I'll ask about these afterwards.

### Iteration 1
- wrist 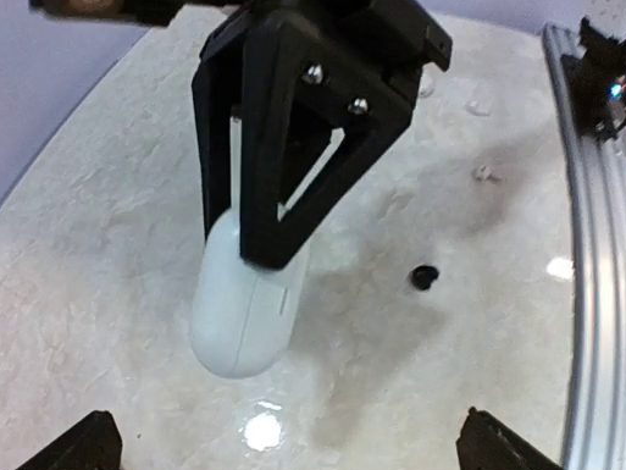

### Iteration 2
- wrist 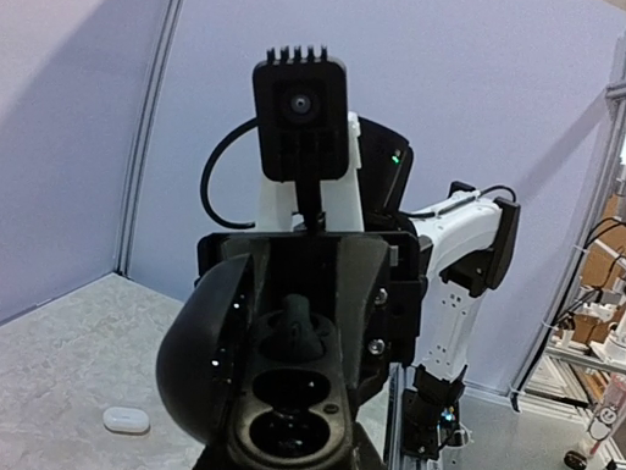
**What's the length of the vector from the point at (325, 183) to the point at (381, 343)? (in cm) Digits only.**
7.3

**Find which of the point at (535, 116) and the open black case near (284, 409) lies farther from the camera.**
point at (535, 116)

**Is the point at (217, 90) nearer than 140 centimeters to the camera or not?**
Yes

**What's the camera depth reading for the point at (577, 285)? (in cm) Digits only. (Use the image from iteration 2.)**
78.1

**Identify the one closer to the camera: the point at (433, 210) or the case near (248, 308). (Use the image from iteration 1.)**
case near (248, 308)

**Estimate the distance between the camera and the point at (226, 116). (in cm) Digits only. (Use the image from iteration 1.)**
16.2

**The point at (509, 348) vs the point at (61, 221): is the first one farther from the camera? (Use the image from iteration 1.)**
No

